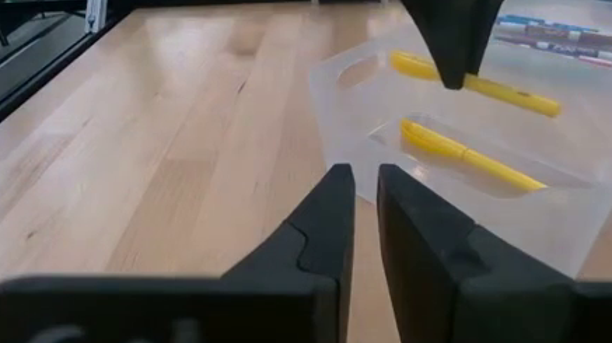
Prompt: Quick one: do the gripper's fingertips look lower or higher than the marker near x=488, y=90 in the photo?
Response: Lower.

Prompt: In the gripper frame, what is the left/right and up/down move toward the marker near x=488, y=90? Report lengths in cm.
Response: 9.8 cm to the right, 3.0 cm down.

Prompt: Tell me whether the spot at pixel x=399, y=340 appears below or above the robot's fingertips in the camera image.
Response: Below.

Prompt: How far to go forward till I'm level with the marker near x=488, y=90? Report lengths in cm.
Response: Roughly 18.8 cm.

